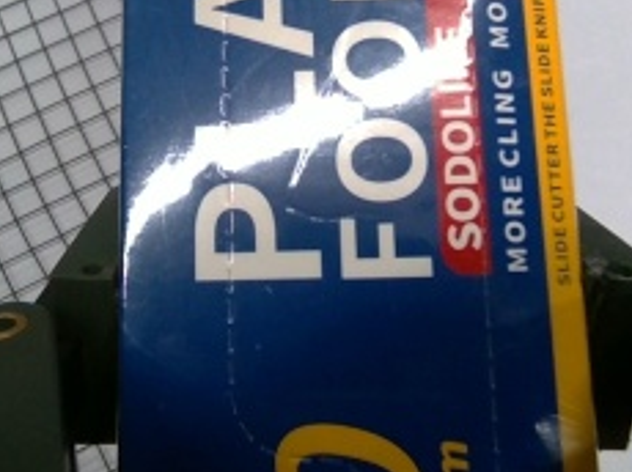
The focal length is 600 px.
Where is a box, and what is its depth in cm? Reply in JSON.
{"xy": [358, 377], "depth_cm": 7.1}
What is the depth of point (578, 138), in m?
0.26
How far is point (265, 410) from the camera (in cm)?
7.1
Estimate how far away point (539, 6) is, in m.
0.08
